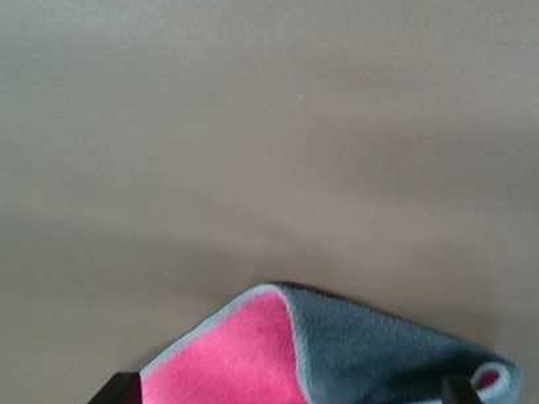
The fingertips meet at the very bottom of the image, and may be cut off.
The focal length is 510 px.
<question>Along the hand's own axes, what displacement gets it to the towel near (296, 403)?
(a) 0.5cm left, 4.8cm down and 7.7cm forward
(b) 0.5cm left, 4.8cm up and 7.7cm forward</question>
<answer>(a) 0.5cm left, 4.8cm down and 7.7cm forward</answer>
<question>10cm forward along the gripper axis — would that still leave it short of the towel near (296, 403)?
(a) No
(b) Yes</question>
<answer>(a) No</answer>
